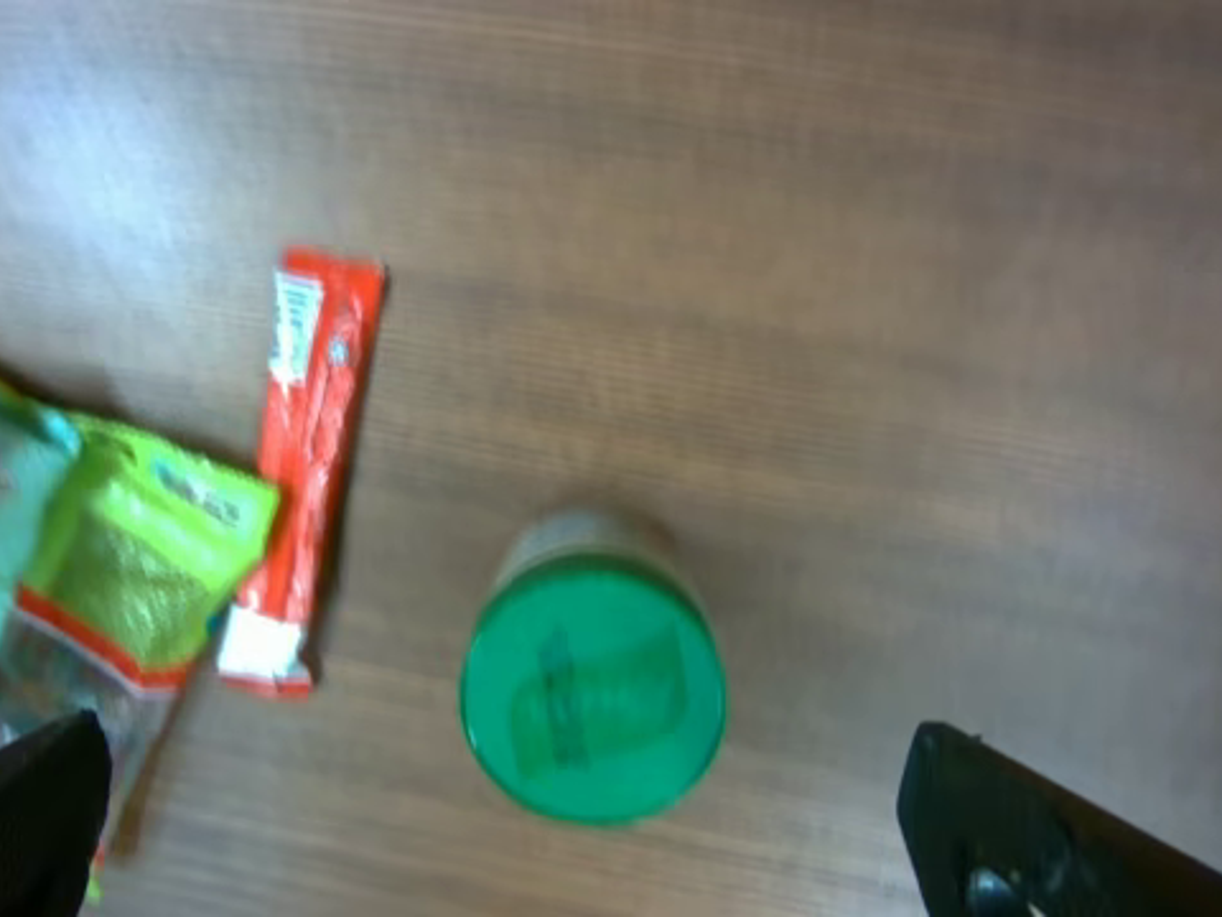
A bar sliding in from the right side of the image would reach which one last, the red-orange packet located at x=327, y=289 or the green lid?
The red-orange packet
If this photo is mirrored horizontally, which side of the red-orange packet located at x=327, y=289 will the green lid be on, left or right?
Left
